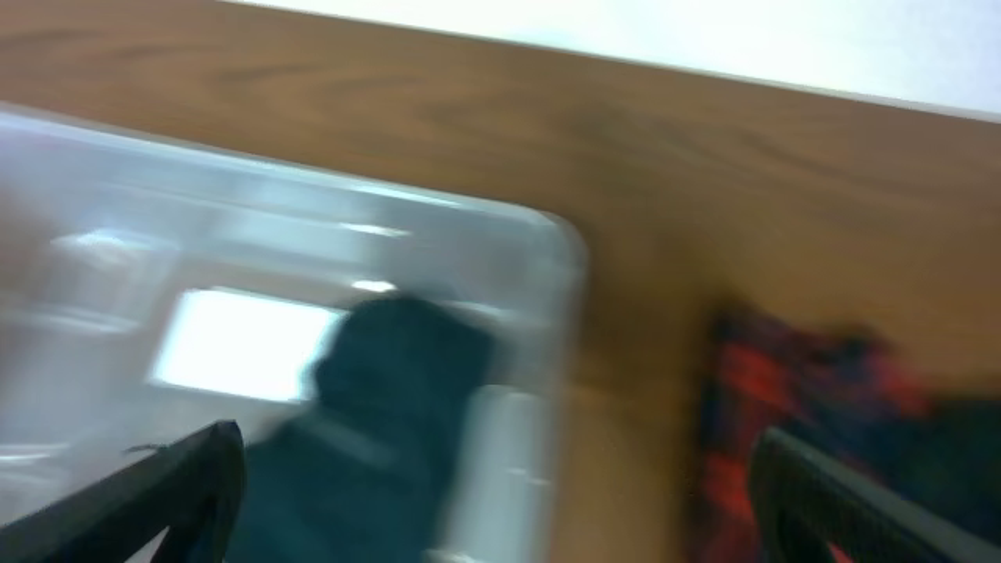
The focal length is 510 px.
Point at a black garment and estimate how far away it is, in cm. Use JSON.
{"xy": [349, 471], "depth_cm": 34.1}
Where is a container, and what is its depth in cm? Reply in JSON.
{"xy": [182, 247], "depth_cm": 38.7}
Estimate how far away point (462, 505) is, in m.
0.345
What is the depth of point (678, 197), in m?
0.454
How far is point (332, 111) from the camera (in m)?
0.460
